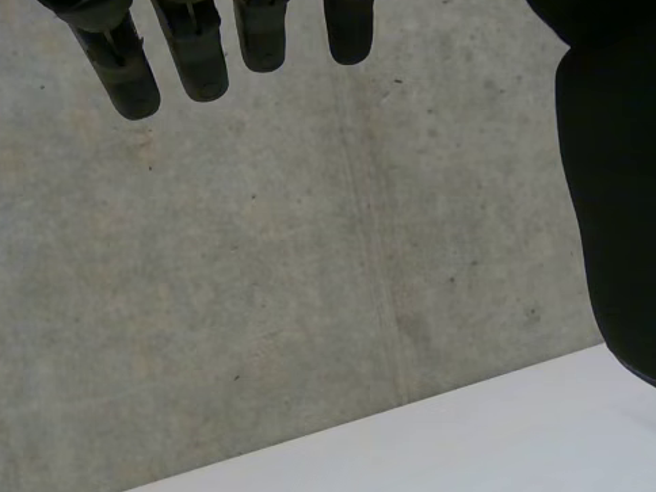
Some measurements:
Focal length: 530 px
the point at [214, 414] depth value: 68.3 cm
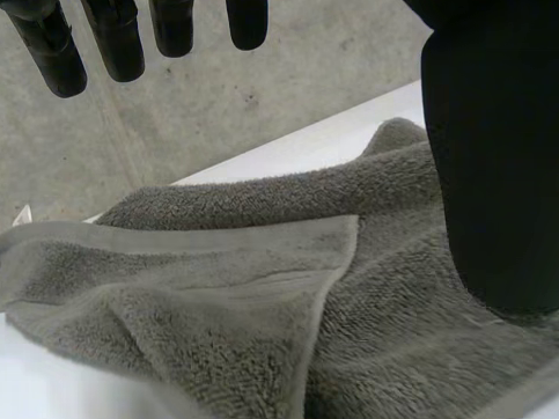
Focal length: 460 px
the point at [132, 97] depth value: 63.0 cm
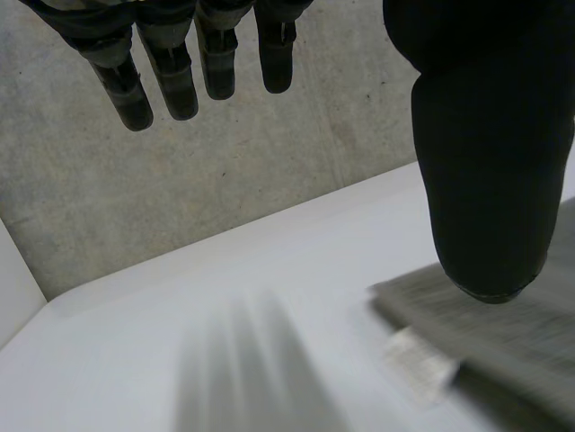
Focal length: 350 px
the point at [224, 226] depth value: 66.2 cm
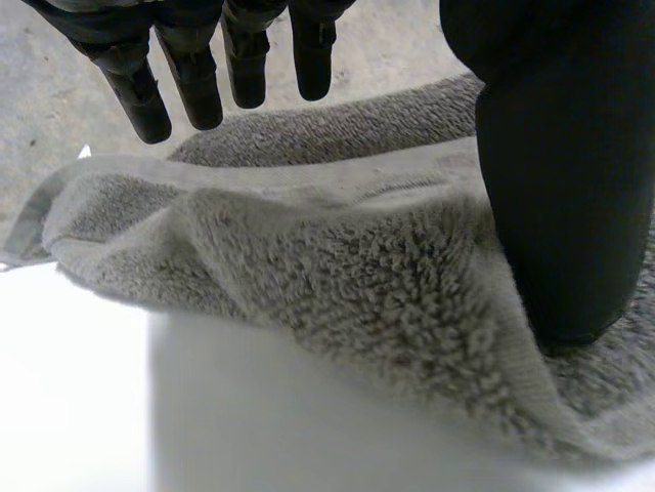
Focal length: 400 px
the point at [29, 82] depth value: 46.3 cm
